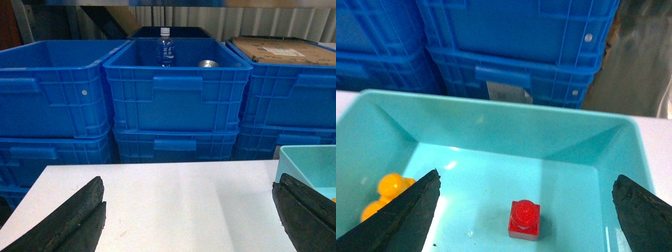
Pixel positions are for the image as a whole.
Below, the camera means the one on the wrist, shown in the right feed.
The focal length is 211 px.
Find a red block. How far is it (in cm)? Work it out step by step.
Position in the image: (524, 219)
Edge pixels: (509, 217), (539, 221)
Span in the image = √((539 − 509)² + (221 − 217)²) = 30 px
Physical span ≈ 3.1 cm
Depth = focal length × physical span / span in the image = 211 × 3.1 / 30 = 21.8 cm
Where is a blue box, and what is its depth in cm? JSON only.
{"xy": [519, 36], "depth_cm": 33.7}
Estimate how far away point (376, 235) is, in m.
0.063
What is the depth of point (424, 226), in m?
0.086
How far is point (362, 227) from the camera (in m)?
0.065
